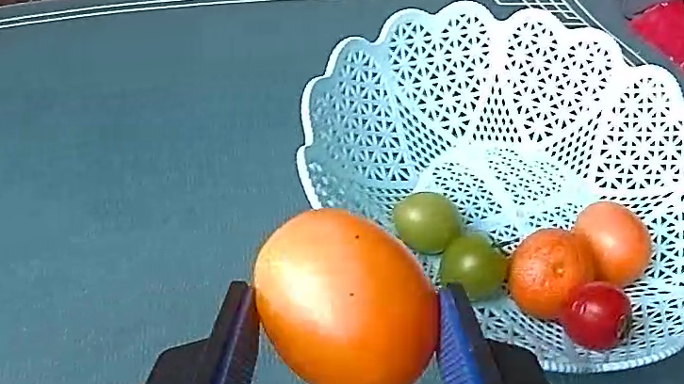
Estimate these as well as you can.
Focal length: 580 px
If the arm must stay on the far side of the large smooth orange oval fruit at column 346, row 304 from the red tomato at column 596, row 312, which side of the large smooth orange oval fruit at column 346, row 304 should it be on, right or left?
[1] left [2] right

1

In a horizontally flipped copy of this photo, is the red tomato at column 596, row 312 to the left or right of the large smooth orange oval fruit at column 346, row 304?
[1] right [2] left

2

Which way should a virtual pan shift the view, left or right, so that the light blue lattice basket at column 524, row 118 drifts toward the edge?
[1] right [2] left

2

